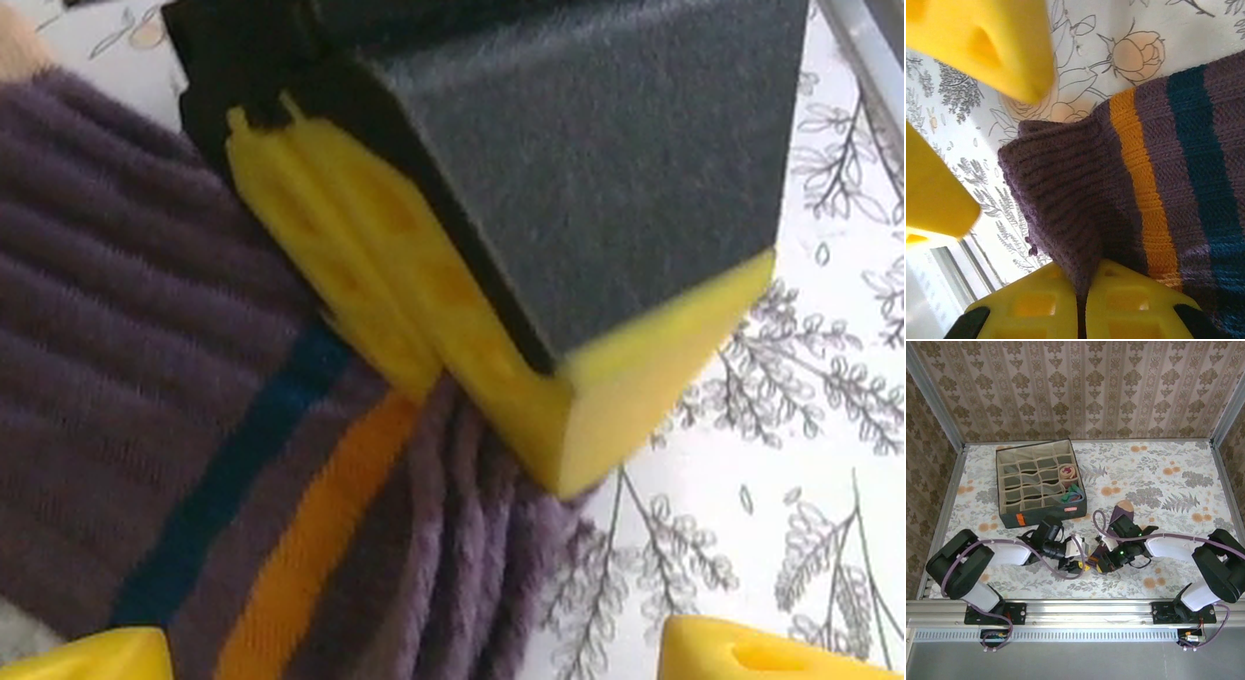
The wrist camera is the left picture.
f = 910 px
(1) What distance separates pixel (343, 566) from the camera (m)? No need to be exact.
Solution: About 0.13 metres.
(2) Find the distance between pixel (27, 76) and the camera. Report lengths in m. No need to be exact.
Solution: About 0.20 metres.
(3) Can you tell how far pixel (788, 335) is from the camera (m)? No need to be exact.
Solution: About 0.17 metres.
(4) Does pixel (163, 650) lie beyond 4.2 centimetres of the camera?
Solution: Yes.
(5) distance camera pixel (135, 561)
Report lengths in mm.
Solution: About 134 millimetres.
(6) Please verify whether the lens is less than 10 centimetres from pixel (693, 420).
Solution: No.
